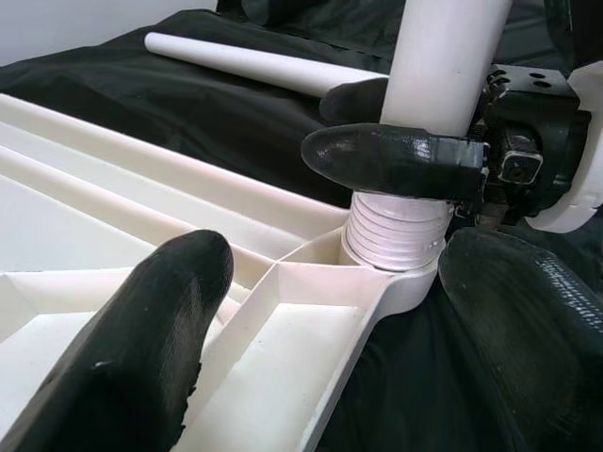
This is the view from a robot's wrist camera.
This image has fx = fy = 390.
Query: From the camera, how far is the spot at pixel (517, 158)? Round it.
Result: 13 cm.
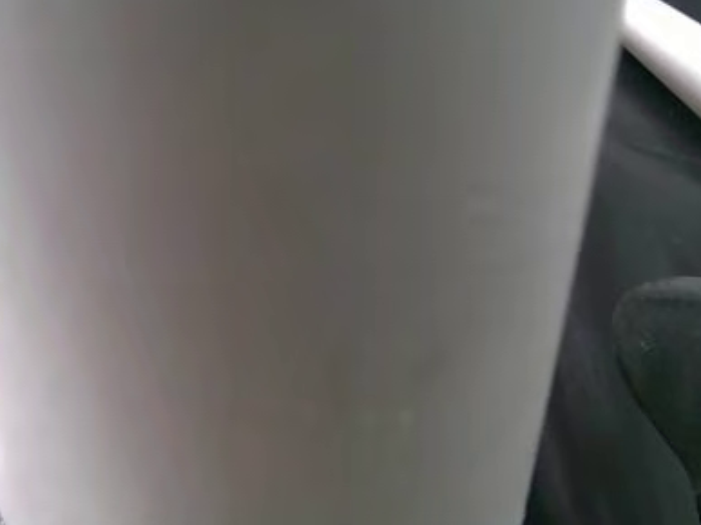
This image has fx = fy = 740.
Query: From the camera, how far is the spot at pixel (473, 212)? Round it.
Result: 5 cm.
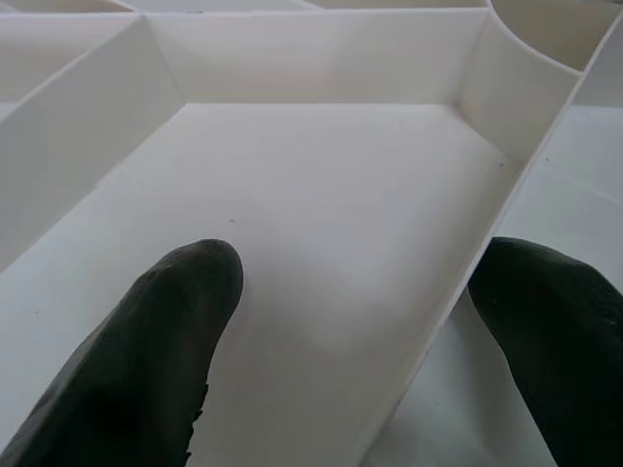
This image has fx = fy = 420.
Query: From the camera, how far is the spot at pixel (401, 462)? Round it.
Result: 8 cm.
